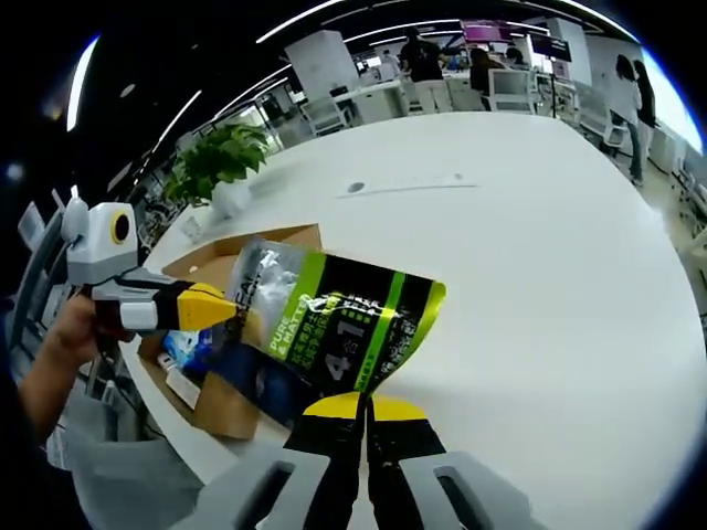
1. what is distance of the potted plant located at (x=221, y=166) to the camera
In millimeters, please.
511 mm
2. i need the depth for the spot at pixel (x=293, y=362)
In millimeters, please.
137 mm
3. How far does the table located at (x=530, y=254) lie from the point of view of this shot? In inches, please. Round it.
9 in
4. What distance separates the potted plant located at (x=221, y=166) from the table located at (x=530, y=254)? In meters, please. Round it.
0.73 m
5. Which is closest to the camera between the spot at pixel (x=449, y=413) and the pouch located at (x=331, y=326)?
the pouch located at (x=331, y=326)
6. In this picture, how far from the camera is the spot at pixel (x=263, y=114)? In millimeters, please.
4313 mm
